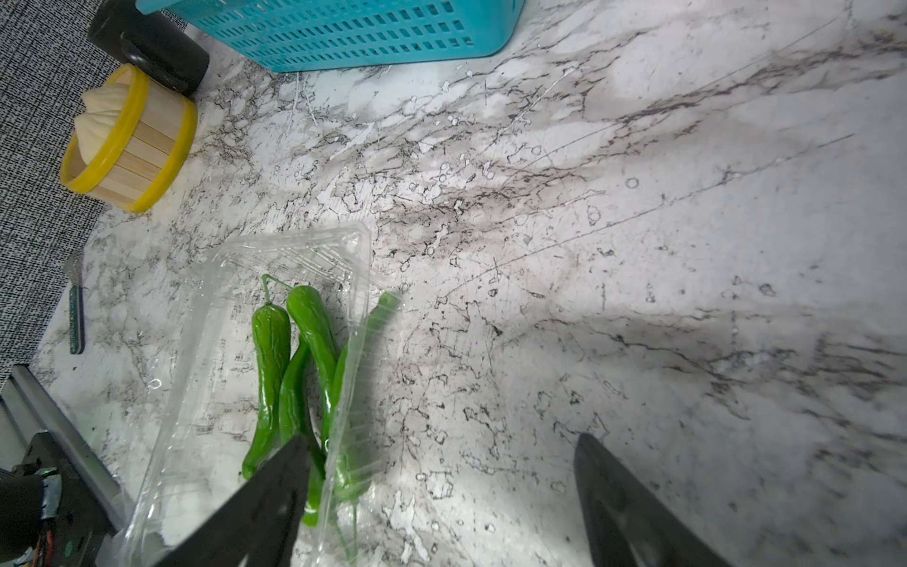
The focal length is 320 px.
how much distance between gripper fingers and the gripped pepper at column 269, row 317
Approximately 15.8cm.

What movement along the gripper's own three axes takes its tips to the teal basket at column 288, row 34?
Left by 12.8cm, up by 13.6cm and forward by 25.2cm.

